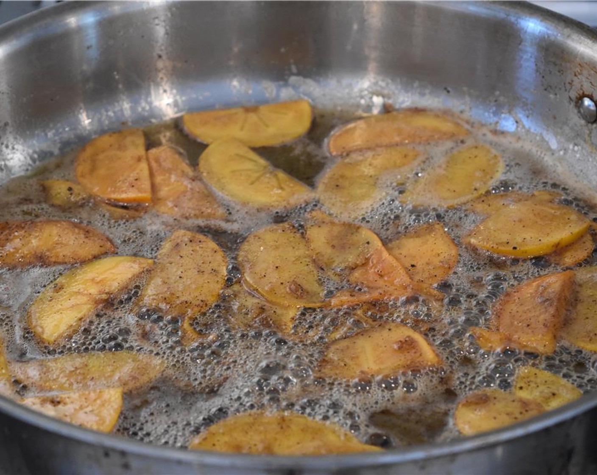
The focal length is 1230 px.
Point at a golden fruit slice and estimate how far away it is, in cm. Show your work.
Pixel: (278, 437)
Edges: (196, 437), (380, 449)
Size in the image = √((380 − 196)² + (449 − 437)²) = 184 px
Actual size ≈ 6.5 cm
Depth = focal length × actual size / size in the image = 1230 × 6.5 / 184 = 43.5 cm
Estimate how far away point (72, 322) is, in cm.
49.8
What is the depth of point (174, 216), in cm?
56.2
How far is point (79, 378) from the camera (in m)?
0.47
